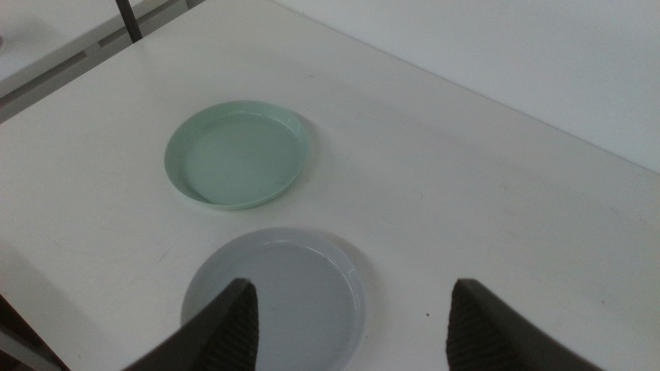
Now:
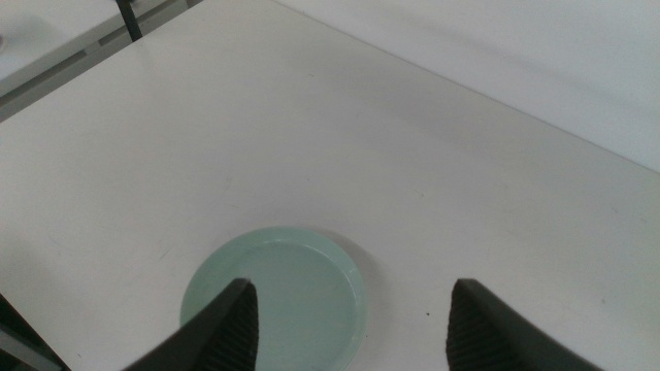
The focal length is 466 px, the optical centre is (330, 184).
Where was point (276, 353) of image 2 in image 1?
[276, 354]
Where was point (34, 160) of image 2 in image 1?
[34, 161]
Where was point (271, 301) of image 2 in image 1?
[271, 302]
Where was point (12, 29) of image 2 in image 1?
[13, 30]
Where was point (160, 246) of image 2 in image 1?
[160, 247]
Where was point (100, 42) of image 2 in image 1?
[100, 43]
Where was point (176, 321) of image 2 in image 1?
[177, 321]
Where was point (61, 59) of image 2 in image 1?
[61, 60]
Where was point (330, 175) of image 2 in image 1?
[330, 176]
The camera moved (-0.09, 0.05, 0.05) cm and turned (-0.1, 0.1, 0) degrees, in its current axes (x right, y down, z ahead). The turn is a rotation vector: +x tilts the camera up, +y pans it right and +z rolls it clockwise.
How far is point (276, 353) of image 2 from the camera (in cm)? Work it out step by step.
In image 1: (276, 354)
Lens distortion: small
With the camera's turn undone = (276, 354) rotated by (0.1, -0.1, 0) degrees = (275, 353)
Disparity in x = 275 - 276 = -1 px, too small to triangulate
Depth by eye ≈ 46.0 cm
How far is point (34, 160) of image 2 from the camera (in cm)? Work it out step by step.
In image 1: (34, 161)
Lens distortion: small
With the camera's turn undone = (34, 161) rotated by (0.1, -0.1, 0) degrees = (33, 160)
Disparity in x = 33 - 34 = -1 px, too small to triangulate
Depth by eye ≈ 63.3 cm
